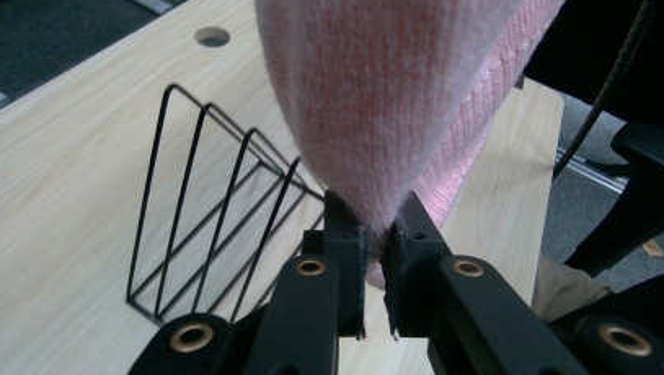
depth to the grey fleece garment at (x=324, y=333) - Not in view
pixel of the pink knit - (x=382, y=92)
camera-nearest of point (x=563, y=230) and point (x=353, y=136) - Point (x=353, y=136)
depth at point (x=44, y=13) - 155 cm
